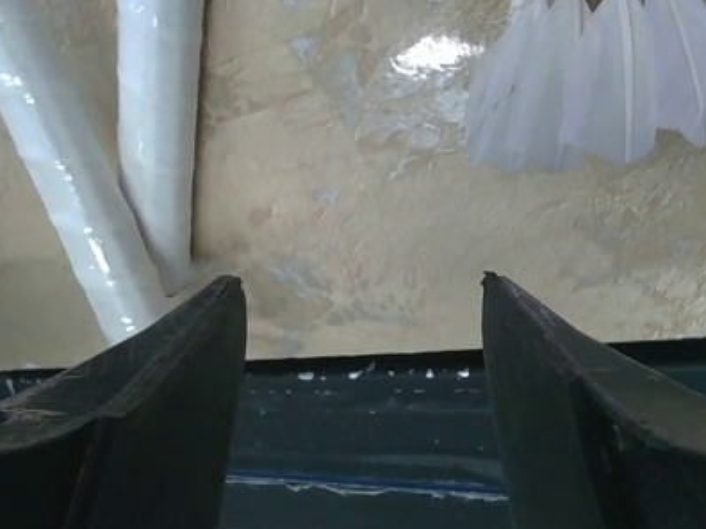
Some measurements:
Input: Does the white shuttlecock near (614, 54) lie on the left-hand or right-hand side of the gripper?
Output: right
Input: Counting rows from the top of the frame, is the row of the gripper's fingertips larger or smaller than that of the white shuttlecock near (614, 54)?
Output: larger
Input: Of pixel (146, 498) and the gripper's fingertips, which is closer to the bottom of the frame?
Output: pixel (146, 498)
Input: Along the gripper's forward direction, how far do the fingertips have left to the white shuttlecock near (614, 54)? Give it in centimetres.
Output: 2.8
